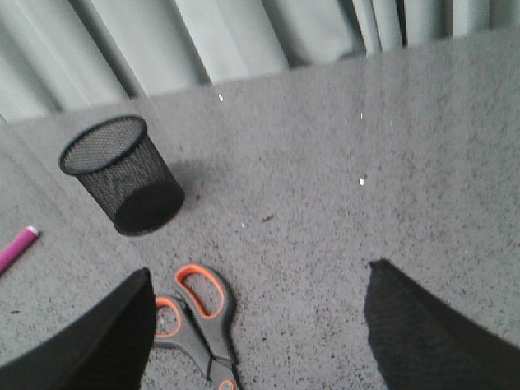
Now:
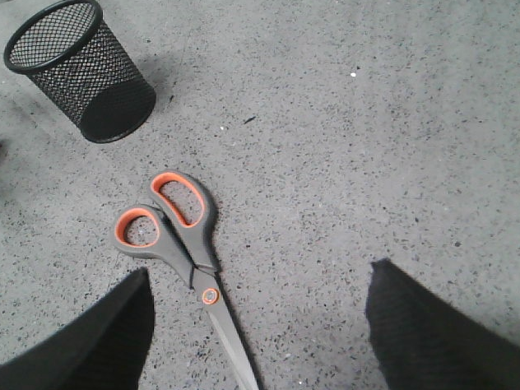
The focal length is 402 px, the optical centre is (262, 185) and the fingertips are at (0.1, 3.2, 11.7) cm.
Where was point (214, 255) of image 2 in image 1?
[231, 347]
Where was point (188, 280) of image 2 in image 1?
[206, 371]
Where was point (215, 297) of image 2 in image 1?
[231, 389]
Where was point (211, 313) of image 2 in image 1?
out of view
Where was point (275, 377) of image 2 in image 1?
out of view
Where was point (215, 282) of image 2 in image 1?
[232, 374]
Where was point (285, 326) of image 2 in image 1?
out of view
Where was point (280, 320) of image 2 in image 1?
out of view
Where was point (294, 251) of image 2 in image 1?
[309, 345]
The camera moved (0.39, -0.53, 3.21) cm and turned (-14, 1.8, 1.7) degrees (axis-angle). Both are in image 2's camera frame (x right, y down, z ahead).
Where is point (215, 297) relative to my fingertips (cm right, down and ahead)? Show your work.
In image 1: (231, 389)
Lens distortion: small
Corrected for the turn = (231, 389) rotated by (14, -1.8, -1.7) degrees = (226, 278)
Parallax in y = 278 - 297 = -19 px
Pixels from centre = 278 - 185 = 93 px
Depth = (focal length * move down - pixels from centre * move ahead) / parallax = (402 * (-0.53) - 93 * 3.21) / (-19) = (-213.06 - 298.53) / (-19) = -511.59 / (-19) = 26.9 cm
Right of the camera = (x - centre x) * depth / focal length = (215 - 262) * 26.9 / 402 = -3.1 cm
Down from the camera = (y - centre y) * depth / focal length = (297 - 185) * 26.9 / 402 = 7.5 cm
From the fingertips = (right, down, depth) - fingertips = (-3.1, 7.5, 26.9) - (0.1, 3.2, 11.7) = (-3.2, 4.3, 15.2) cm
Would closing now pinch that exact spot? no
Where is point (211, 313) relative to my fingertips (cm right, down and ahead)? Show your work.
In image 1: out of view, so can't triangulate
Depth by eye ~ 25.8 cm
Right of the camera = (x - centre x) * depth / focal length = (211 - 262) * 25.8 / 402 = -3.3 cm
Down from the camera = (y - centre y) * depth / focal length = (313 - 185) * 25.8 / 402 = 8.2 cm
From the fingertips = (right, down, depth) - fingertips = (-3.3, 8.2, 25.8) - (0.1, 3.2, 11.7) = (-3.4, 5.0, 14.1) cm
Would closing now pinch that exact spot? no
